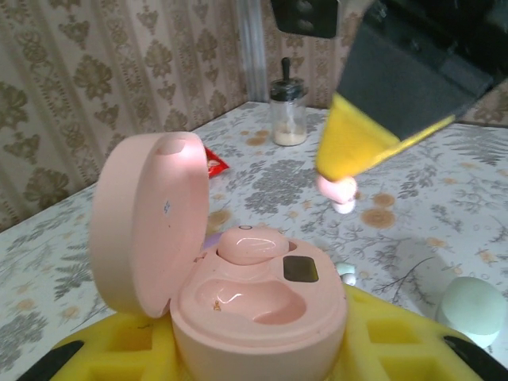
Which side of the image centre is crowded by the lid at pixel (x=151, y=200), right or left?
Left
The arm sets a ruler down so it separates the glossy pink earbud at pixel (x=244, y=245) from the lid at pixel (x=151, y=200). Which side of the ruler is the glossy pink earbud at pixel (x=244, y=245) on in the image, left or right?
Right
